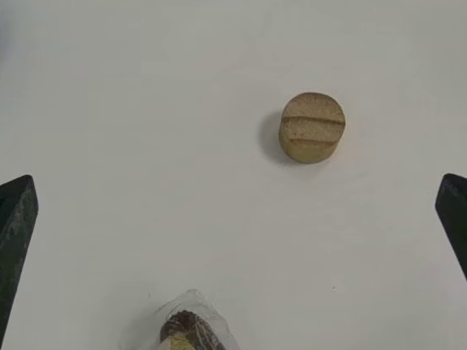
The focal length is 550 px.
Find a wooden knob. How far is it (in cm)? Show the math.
Position in the image: (314, 120)
Endpoints: (312, 93), (312, 162)
Size in pixels = 162 - 93 = 69 px
Real size ≈ 3.5 cm
Depth = focal length · real size / size in pixels = 550 · 3.5 / 69 = 27.9 cm
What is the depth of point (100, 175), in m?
0.300
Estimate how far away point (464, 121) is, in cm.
29.0
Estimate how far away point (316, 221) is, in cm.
28.4
